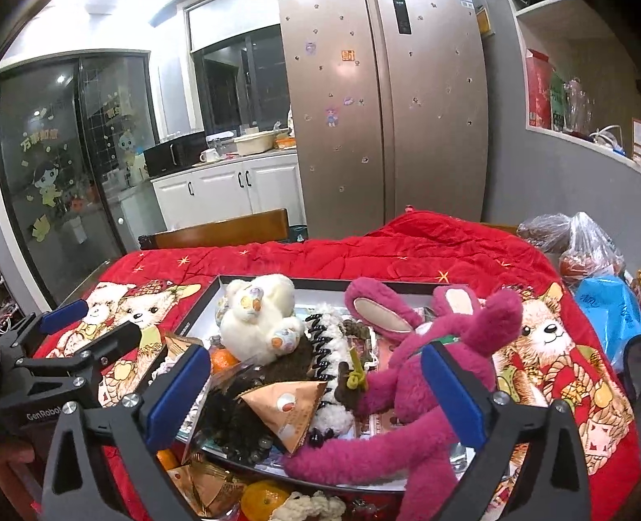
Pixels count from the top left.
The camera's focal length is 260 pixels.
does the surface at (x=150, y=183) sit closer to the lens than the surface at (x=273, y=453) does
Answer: No.
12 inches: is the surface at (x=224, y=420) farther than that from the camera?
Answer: No.
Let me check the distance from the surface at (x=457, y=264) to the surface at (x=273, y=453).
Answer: 13.2 inches.
